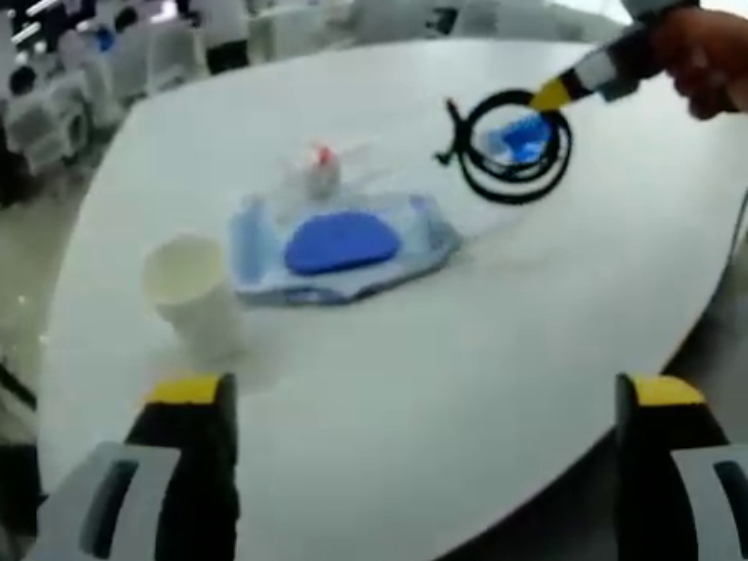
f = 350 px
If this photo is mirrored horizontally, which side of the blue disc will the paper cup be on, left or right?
right
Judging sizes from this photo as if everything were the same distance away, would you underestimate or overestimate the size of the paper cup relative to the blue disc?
overestimate
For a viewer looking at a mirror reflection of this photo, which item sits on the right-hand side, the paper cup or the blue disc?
the paper cup
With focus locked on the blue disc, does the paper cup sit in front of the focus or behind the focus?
in front of the focus
